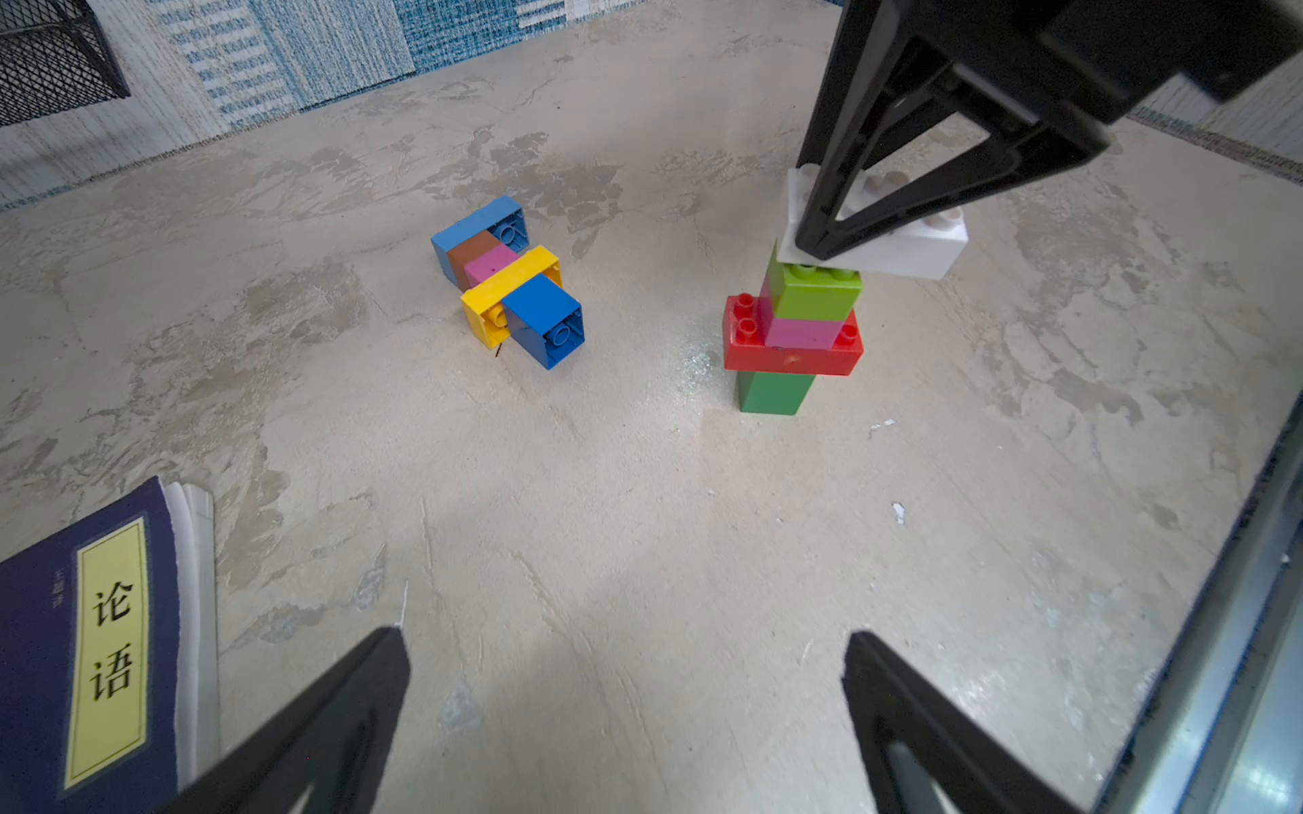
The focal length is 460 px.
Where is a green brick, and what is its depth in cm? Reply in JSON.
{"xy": [771, 394], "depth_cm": 24.5}
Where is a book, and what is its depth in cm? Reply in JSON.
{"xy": [110, 591], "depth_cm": 19.7}
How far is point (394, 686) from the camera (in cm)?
9.1
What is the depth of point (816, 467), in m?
0.241
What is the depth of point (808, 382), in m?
0.234
